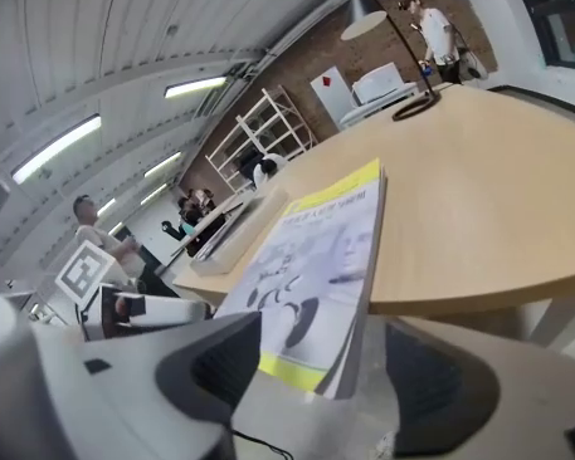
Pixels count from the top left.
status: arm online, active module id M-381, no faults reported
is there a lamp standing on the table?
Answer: yes, there's a lamp on the table.
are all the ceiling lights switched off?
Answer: no, the ceiling lights are on.
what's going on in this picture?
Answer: a gripper is up close to a book with a yellow and pale cover at the edge of a wooden table, in a big room with several people in the background.
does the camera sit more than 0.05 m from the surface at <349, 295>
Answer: yes
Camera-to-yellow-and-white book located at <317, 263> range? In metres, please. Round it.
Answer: 0.17 m
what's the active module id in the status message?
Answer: M-381
